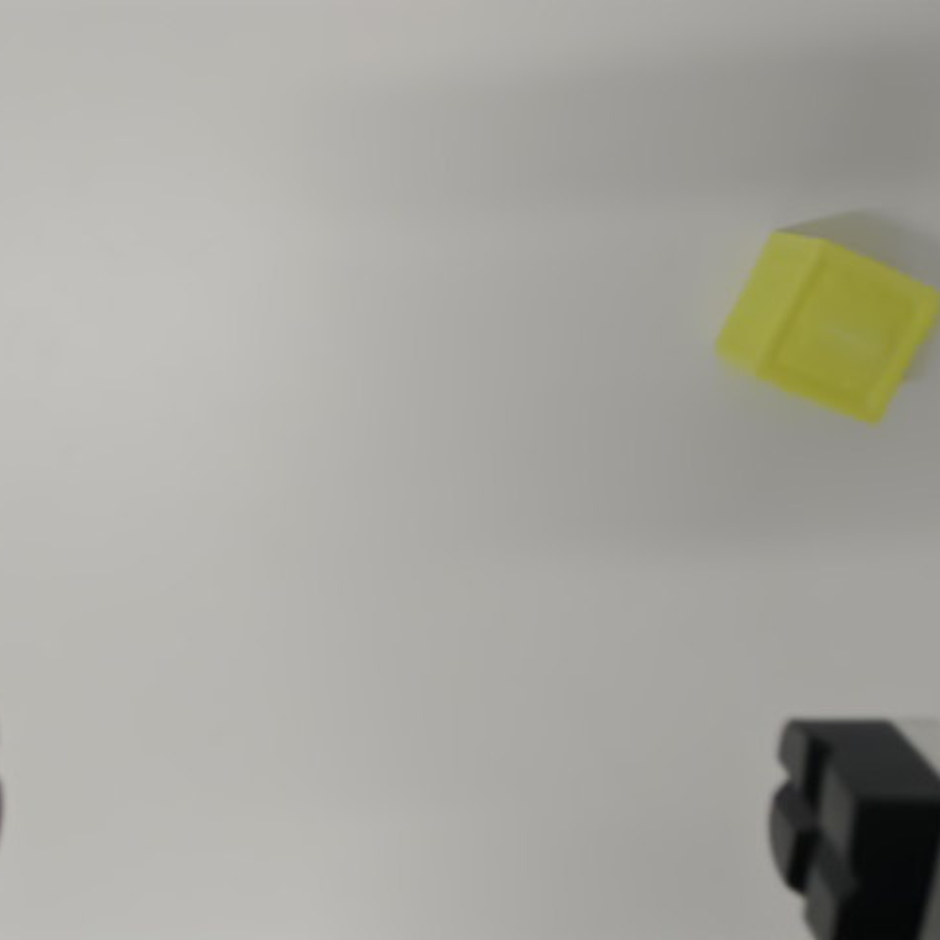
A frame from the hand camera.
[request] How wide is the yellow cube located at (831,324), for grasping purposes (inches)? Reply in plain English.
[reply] To fit around the yellow cube located at (831,324), the fingers should spread 2.7 inches.
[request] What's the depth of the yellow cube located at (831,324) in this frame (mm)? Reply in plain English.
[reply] The distance between the lens and the yellow cube located at (831,324) is 371 millimetres.
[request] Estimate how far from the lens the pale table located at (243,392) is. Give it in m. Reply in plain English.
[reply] Relative to the camera, the pale table located at (243,392) sits at a depth of 0.440 metres.
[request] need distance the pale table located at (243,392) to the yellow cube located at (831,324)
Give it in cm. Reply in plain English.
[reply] A straight line from the pale table located at (243,392) to the yellow cube located at (831,324) would be 24.0 centimetres long.
